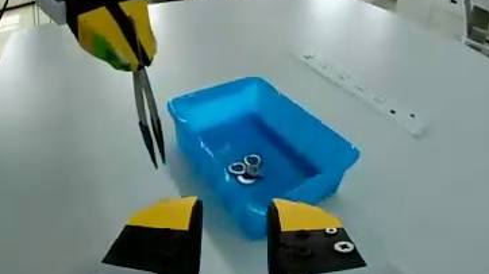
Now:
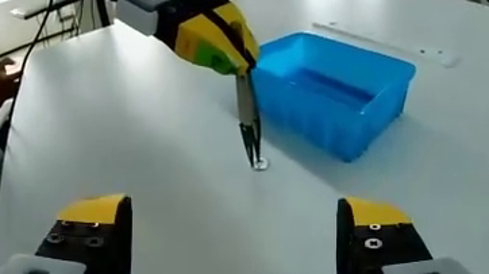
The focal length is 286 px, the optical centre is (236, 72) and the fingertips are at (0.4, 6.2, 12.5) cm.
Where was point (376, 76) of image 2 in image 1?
[319, 150]
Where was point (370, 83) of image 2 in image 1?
[312, 152]
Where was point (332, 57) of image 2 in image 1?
[282, 113]
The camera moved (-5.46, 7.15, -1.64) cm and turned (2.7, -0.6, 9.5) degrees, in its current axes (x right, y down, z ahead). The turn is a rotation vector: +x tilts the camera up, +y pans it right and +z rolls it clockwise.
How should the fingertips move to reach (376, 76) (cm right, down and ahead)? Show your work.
Match in image 1: (319, 150)
Lens distortion: noticeable, but triangulation still works here
Without the rotation = (319, 150) rotated by (-2.7, 0.6, -9.5) degrees = (336, 150)
Shift in y = 150 − 76 = 74 px
Pixels from centre = 150 − 72 = 78 px
Depth = (focal length × move down − pixels from centre × move ahead) ÷ shift = (286 × 7.15 − 78 × (-1.64)) ÷ 74 = (2044.9 − (-127.92)) ÷ 74 = 2172.82 ÷ 74 = 29.4 cm
Right of the camera ≈ 15.7 cm
Down from the camera ≈ 0.4 cm
Offset = (right, down, depth) − fingertips = (15.7, 0.4, 29.4) − (0.4, 6.2, 12.5) = (15.3, -5.8, 16.9) cm
If I closed now, would that point be between the fingertips? no
